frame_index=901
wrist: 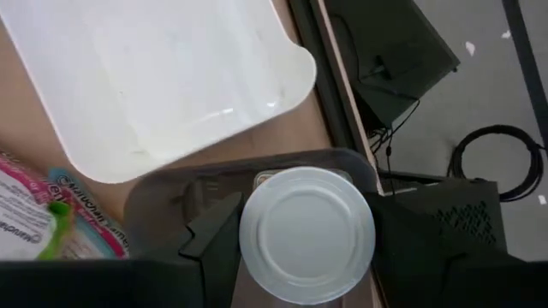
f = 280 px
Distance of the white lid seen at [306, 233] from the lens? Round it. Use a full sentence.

The white lid seen at [306, 233] sits 0.09 meters from the camera.

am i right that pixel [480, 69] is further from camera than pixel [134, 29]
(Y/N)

Y

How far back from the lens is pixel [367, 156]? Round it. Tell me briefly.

Pixel [367, 156] sits 0.22 meters from the camera.

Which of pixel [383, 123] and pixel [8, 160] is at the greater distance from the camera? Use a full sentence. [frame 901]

Of pixel [383, 123] and pixel [8, 160], the more remote from the camera is pixel [383, 123].

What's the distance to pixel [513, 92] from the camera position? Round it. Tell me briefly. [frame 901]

The distance between the lens and pixel [513, 92] is 1.20 meters.

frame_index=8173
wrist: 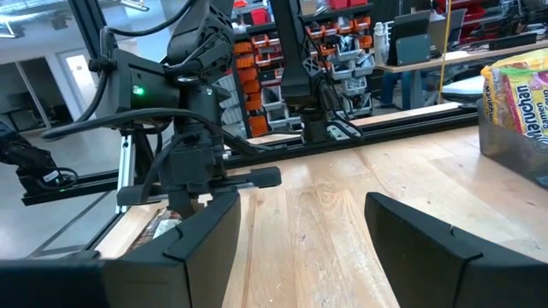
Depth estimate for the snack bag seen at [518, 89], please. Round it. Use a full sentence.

Relative to the camera, the snack bag seen at [518, 89] sits at a depth of 0.37 meters.

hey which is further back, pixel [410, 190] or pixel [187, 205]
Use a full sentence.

Checking pixel [410, 190] against pixel [187, 205], the farther from the camera turns out to be pixel [410, 190].

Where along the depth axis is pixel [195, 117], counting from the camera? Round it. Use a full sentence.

In this image, the depth of pixel [195, 117] is roughly 0.29 meters.

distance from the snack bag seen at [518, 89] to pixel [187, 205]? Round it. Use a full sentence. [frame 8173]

Measured in 3D, the distance from the snack bag seen at [518, 89] to pixel [187, 205] is 0.46 meters.

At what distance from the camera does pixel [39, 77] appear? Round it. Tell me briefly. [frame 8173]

The camera sees pixel [39, 77] at a depth of 4.33 meters.

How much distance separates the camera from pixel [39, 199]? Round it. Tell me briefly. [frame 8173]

Pixel [39, 199] is at a depth of 0.59 meters.

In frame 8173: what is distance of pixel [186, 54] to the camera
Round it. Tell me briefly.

The distance between the lens and pixel [186, 54] is 0.31 meters.

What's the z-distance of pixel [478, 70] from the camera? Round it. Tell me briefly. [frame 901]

Looking through the camera, pixel [478, 70] is about 1.19 meters away.

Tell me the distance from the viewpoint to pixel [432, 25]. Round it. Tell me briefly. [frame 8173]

The camera depth at pixel [432, 25] is 1.91 meters.

